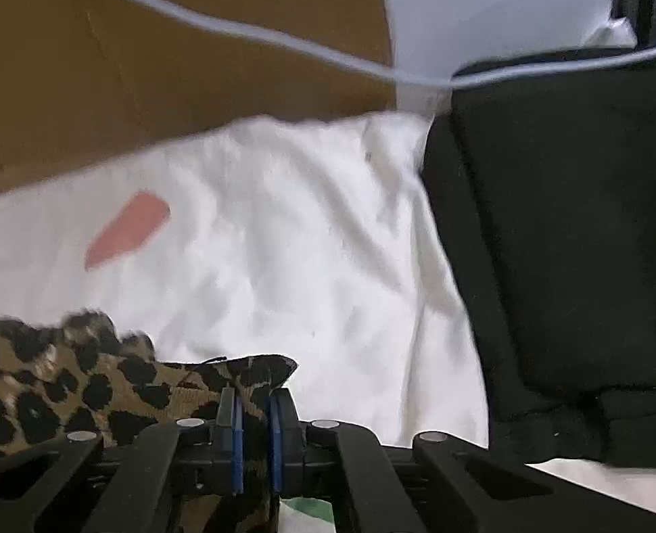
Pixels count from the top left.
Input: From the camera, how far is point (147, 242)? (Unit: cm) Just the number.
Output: 32.9
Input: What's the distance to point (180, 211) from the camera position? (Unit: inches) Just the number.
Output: 13.5
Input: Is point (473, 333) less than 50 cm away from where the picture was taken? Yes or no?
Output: Yes.
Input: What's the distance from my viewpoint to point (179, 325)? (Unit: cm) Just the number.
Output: 26.9
